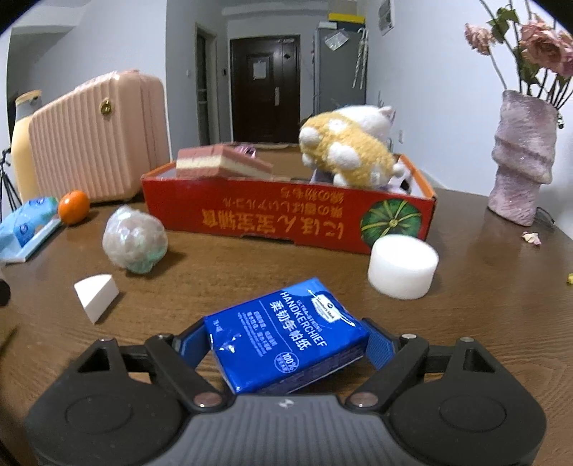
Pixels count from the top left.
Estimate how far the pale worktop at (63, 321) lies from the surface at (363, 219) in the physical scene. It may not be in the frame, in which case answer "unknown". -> unknown
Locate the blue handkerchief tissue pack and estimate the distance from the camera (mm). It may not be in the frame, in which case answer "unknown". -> (286, 335), 118 millimeters
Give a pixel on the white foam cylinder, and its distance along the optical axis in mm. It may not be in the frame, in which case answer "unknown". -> (403, 267), 195 millimeters
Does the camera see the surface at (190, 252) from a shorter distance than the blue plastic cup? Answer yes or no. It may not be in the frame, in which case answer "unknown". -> unknown
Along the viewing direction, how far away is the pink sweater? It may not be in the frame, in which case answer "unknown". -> unknown
